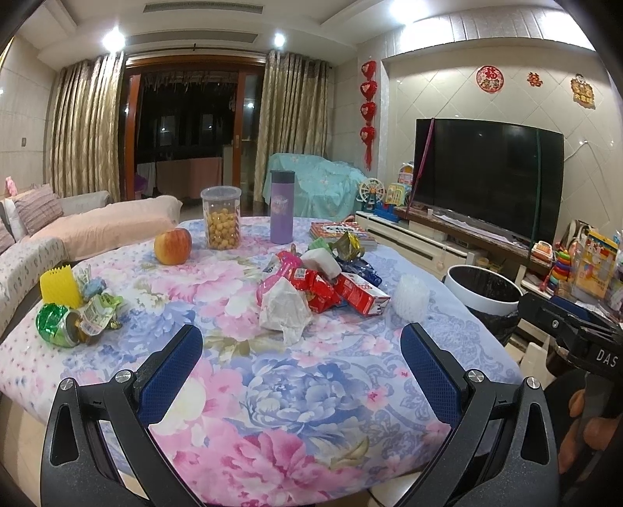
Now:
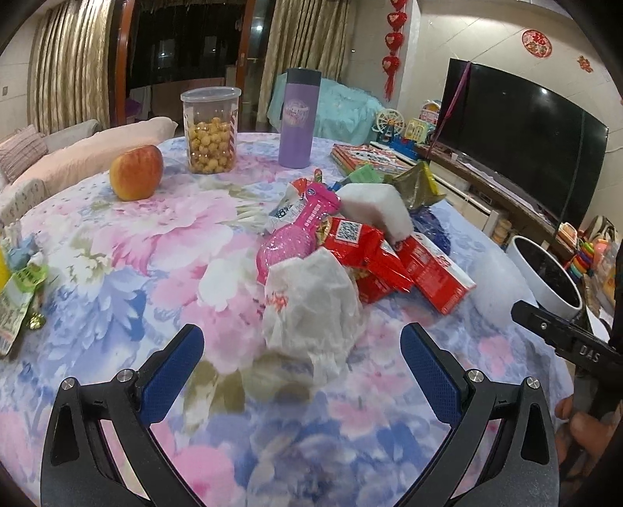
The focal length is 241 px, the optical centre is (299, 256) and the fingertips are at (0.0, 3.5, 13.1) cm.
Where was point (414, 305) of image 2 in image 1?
[348, 313]
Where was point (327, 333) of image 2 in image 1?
[288, 317]
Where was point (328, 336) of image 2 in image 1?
[290, 319]
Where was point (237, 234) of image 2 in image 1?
[245, 284]
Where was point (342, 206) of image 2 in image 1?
[302, 263]
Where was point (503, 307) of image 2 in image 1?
[417, 310]
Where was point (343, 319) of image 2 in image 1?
[297, 312]
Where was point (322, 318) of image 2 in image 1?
[284, 308]
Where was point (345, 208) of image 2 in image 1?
[304, 263]
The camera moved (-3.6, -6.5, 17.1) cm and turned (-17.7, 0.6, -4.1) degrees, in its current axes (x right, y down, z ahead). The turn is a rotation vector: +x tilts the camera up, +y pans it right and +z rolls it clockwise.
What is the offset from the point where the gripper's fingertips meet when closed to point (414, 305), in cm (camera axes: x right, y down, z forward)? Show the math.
In image 1: (348, 313)
Lens distortion: too large to triangulate
Depth ~ 20.0 cm
Right of the camera ~ 10.5 cm
Down from the camera ~ 4.5 cm
From the fingertips = (right, down, depth) - fingertips = (10.5, 4.5, 20.0) - (0.0, 3.5, 13.1) = (10.5, 1.0, 6.9) cm
If I closed now, would that point be between the fingertips? no
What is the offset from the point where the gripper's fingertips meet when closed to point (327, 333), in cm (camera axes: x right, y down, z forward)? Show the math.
In image 1: (288, 317)
Lens distortion: small
With the camera's turn undone = (288, 317) rotated by (17.7, -0.6, 4.1) degrees = (284, 240)
Disparity in y = 240 - 333 = -93 px
Pixels from centre = 240 - 256 = -16 px
Depth = (focal length * move down - pixels from centre * move ahead) / disparity = (241 * (-6.5) - (-16) * 17.1) / (-93) = (-1566.5 - (-273.6)) / (-93) = -1292.9 / (-93) = 13.9 cm
Right of the camera ~ 1.7 cm
Down from the camera ~ 4.7 cm
From the fingertips = (right, down, depth) - fingertips = (1.7, 4.7, 13.9) - (0.0, 3.5, 13.1) = (1.7, 1.2, 0.8) cm
If I closed now, would that point be between the fingertips? maybe
